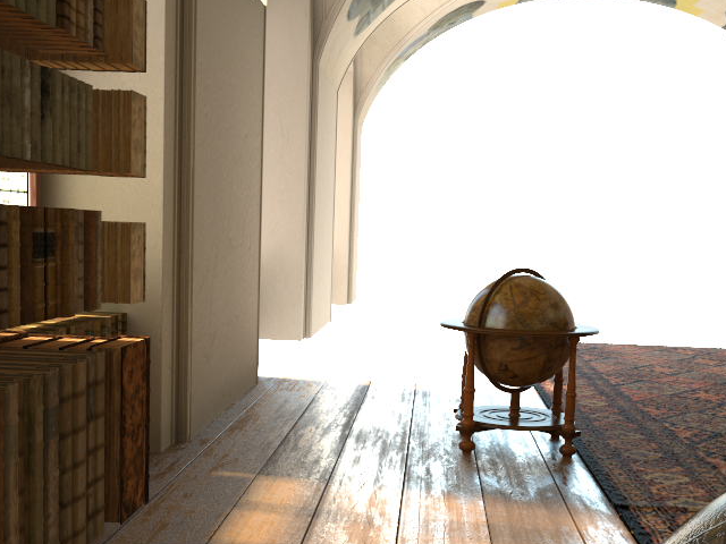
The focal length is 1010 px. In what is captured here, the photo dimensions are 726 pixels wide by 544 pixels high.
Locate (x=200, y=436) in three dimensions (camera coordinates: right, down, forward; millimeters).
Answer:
(-1301, 1321, 8022)

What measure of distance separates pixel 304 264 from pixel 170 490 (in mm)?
9214

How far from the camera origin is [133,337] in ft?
11.6

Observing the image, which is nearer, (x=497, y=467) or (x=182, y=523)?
(x=182, y=523)

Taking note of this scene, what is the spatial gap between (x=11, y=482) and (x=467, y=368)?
5507 millimetres

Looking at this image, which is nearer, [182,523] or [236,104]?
[182,523]

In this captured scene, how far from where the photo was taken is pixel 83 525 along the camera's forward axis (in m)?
2.93

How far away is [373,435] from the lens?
8.27 meters

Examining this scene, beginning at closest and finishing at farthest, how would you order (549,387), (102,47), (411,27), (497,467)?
(102,47) < (497,467) < (549,387) < (411,27)

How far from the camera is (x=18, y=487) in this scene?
255cm

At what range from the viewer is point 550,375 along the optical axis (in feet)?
25.9

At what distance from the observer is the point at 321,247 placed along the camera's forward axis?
665 inches

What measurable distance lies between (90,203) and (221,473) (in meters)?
2.18

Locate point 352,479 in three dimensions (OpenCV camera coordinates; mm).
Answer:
(-74, 1413, 6751)

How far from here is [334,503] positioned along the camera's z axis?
6.14 meters

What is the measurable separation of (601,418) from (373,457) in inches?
110

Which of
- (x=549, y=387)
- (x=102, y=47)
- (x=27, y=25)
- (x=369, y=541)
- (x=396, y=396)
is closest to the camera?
(x=27, y=25)

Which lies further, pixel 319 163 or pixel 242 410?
pixel 319 163

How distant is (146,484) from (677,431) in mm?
6379

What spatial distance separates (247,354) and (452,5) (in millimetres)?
13815

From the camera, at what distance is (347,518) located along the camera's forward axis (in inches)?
229

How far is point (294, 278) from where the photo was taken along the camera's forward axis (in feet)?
50.0

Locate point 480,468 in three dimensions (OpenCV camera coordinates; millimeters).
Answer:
(852, 1429, 7197)
